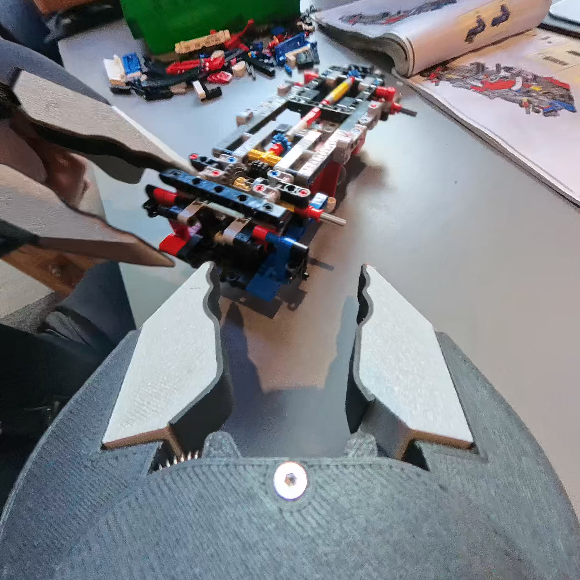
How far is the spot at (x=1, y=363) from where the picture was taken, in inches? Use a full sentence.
From the viewpoint of this photo, the spot at (x=1, y=363) is 7.2 in away.
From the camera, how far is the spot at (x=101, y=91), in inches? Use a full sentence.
The spot at (x=101, y=91) appears at a camera distance of 16.7 in.
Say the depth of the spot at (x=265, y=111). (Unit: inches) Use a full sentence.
From the viewpoint of this photo, the spot at (x=265, y=111) is 8.4 in away.
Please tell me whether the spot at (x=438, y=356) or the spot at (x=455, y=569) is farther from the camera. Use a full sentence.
Given the spot at (x=438, y=356) and the spot at (x=455, y=569), the farther one from the lens is the spot at (x=438, y=356).
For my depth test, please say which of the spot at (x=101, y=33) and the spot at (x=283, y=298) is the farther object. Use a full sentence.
Between the spot at (x=101, y=33) and the spot at (x=283, y=298), the object deeper in the scene is the spot at (x=101, y=33).
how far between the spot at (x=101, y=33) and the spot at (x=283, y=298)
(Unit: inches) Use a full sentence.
From the spot at (x=101, y=33) to the spot at (x=283, y=298) it is 29.5 in.
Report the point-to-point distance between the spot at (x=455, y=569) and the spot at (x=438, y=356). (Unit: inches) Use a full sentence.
The spot at (x=438, y=356) lies at a distance from the spot at (x=455, y=569) of about 2.0 in.
